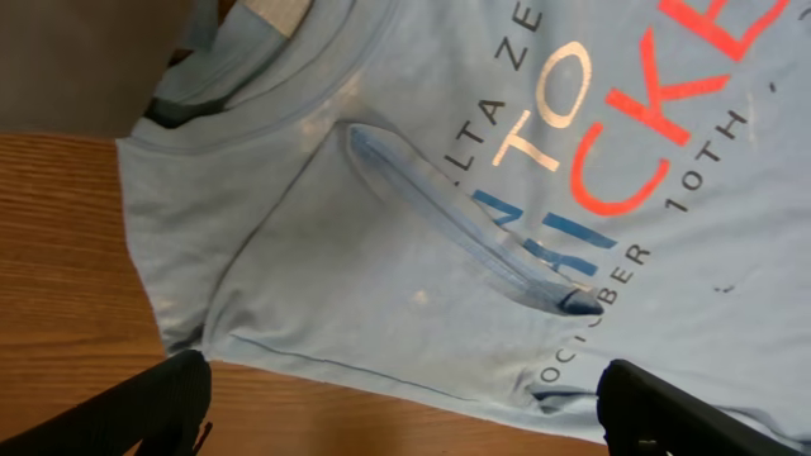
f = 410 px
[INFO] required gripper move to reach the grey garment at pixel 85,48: left 4.2 inches, up 2.6 inches, forward 3.1 inches
